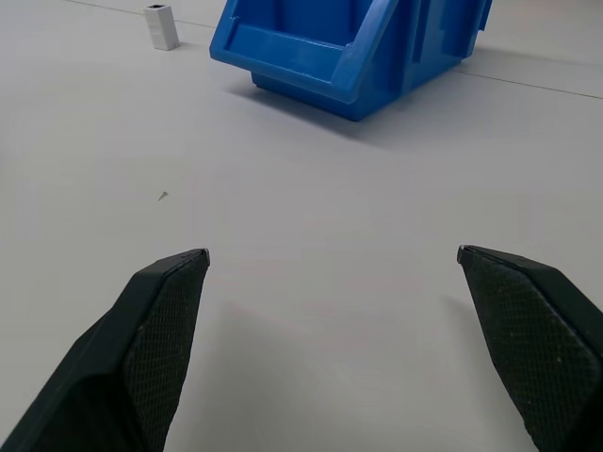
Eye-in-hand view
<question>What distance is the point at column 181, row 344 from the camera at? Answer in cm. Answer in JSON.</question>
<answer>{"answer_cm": 8.0}</answer>
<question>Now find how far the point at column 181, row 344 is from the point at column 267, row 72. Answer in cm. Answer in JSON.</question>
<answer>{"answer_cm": 18.9}</answer>
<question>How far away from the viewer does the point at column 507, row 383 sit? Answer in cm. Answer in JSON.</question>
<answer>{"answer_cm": 7.9}</answer>
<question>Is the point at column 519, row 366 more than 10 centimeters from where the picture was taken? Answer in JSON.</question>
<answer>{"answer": false}</answer>
